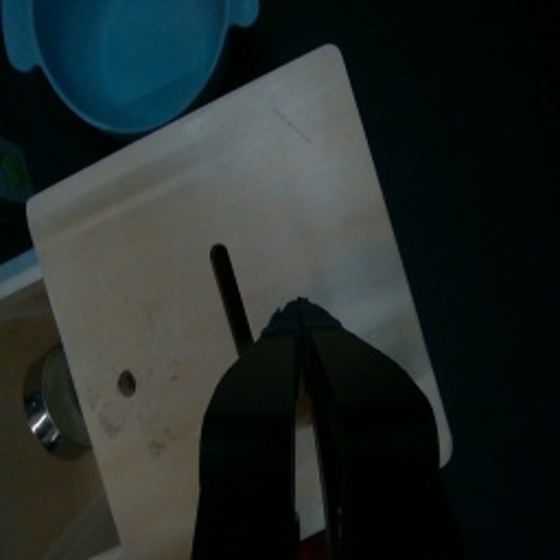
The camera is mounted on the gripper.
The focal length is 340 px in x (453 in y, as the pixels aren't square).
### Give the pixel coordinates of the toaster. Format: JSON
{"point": null}

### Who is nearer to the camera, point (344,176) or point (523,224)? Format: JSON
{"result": "point (344,176)"}

